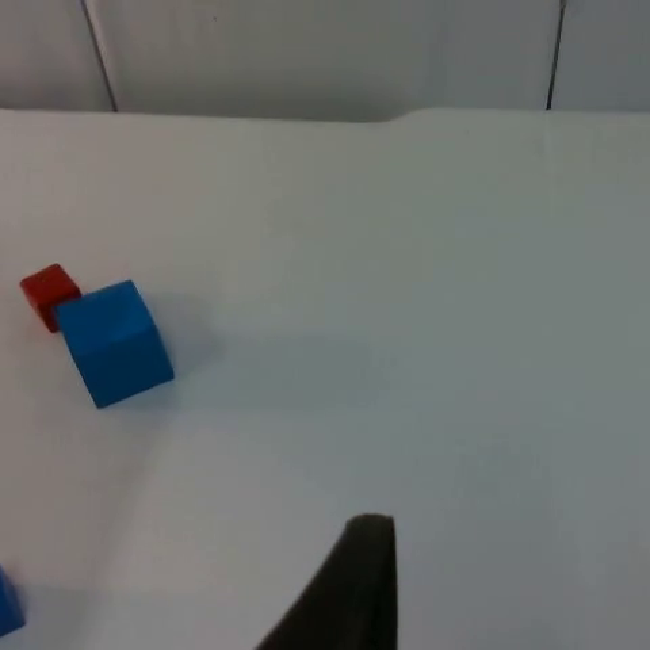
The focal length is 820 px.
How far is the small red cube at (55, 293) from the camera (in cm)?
51.2
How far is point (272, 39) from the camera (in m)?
0.721
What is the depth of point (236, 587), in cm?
43.7
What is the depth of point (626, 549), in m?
0.454
